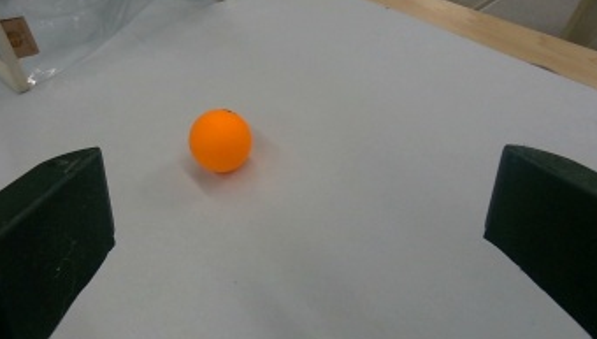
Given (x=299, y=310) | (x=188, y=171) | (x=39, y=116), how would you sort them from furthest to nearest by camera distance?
(x=39, y=116)
(x=188, y=171)
(x=299, y=310)

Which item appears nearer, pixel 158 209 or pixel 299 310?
pixel 299 310

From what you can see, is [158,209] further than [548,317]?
Yes

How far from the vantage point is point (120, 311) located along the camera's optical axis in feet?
0.619

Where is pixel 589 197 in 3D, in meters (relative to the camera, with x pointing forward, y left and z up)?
(0.070, -0.050, -0.005)

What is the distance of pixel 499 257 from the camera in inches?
8.42

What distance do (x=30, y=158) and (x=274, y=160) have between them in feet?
0.568

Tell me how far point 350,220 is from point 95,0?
39.0 centimetres

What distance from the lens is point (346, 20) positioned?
38.6cm

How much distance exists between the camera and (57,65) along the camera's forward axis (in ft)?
1.087

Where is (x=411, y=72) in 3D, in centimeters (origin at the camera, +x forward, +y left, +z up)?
(32.8, -9.5, 8.1)

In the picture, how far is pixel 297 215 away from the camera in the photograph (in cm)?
23.0

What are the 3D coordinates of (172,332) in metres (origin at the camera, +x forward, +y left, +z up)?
(0.183, 0.062, -0.080)

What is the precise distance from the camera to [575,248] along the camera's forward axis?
0.072m

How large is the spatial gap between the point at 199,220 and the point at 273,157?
0.220 ft

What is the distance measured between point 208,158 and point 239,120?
0.031m

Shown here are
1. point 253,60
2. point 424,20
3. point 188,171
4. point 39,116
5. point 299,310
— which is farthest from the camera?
point 424,20

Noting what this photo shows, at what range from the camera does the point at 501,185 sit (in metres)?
0.087

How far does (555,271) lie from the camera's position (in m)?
0.076

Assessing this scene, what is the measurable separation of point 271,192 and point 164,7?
11.24 inches

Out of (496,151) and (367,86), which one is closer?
(496,151)

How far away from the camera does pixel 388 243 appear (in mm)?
219

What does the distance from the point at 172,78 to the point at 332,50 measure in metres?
0.145
